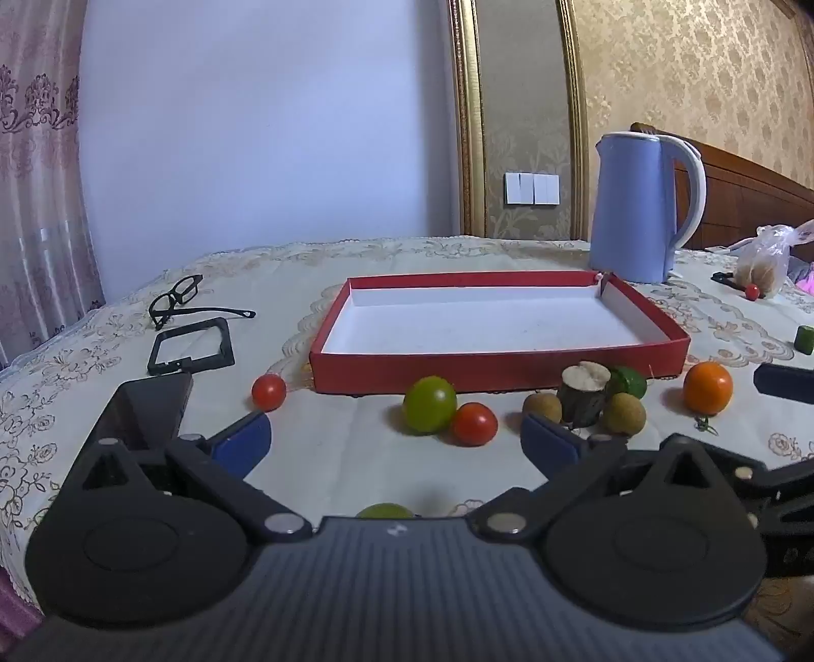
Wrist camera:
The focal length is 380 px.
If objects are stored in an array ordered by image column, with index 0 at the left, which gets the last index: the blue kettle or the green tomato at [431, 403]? the blue kettle
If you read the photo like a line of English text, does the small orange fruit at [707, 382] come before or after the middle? after
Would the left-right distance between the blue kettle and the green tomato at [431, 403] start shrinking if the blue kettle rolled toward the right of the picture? no
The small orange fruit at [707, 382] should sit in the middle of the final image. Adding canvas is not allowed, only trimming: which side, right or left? left
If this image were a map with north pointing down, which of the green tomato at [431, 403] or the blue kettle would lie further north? the green tomato
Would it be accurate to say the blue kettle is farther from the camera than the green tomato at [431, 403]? yes
